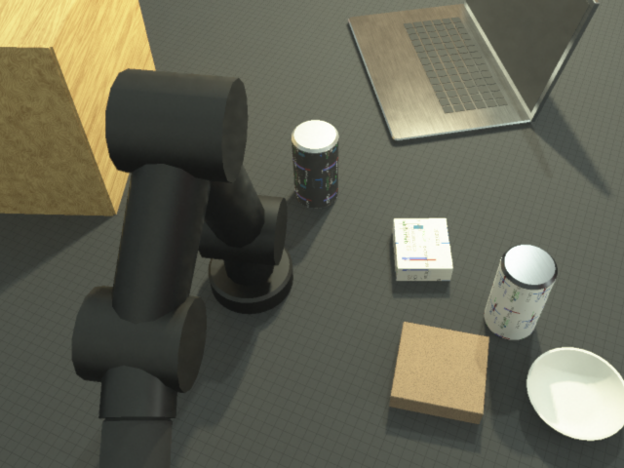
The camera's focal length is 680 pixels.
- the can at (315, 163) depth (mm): 937
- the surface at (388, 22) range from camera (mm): 1294
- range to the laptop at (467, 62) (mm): 1209
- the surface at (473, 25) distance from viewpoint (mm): 1282
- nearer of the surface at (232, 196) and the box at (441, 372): surface at (232, 196)
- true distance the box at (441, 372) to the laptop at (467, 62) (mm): 633
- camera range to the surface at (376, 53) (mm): 1235
